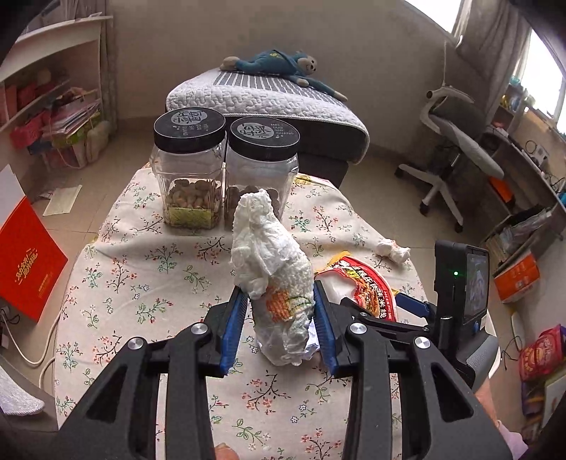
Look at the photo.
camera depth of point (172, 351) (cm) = 6.2
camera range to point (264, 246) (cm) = 9.9
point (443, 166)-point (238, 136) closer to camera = point (238, 136)
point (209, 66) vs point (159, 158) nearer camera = point (159, 158)
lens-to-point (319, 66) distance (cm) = 85.5
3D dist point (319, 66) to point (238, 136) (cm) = 99.5
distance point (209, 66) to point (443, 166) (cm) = 148.8
